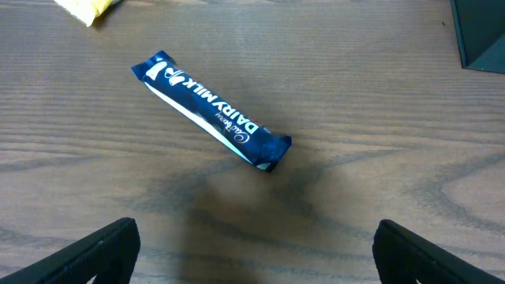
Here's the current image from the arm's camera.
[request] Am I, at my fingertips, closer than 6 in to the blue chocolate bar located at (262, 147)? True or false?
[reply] true
